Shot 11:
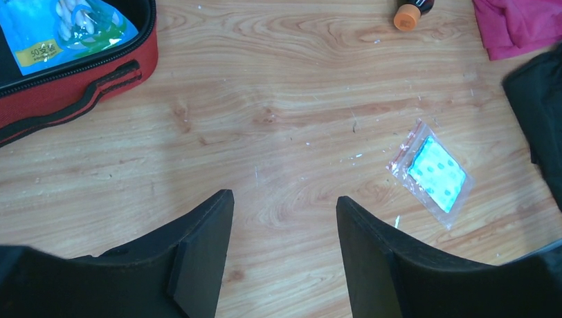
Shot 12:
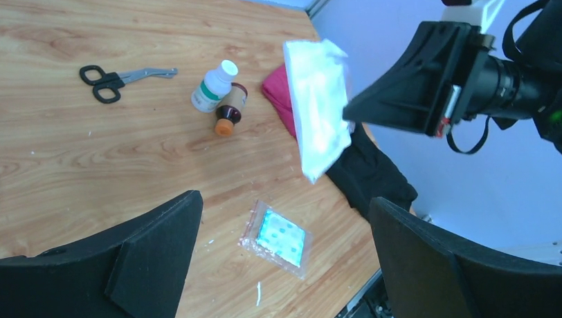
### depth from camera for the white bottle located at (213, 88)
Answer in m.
0.472 metres.

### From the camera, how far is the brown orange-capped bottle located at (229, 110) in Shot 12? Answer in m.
0.504 metres, roughly.

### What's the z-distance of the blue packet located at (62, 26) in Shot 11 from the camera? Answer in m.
The depth is 0.240 metres.

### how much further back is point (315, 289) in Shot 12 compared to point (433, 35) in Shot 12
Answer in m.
About 0.251 metres further away.

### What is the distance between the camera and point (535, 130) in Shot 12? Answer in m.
0.656 metres.

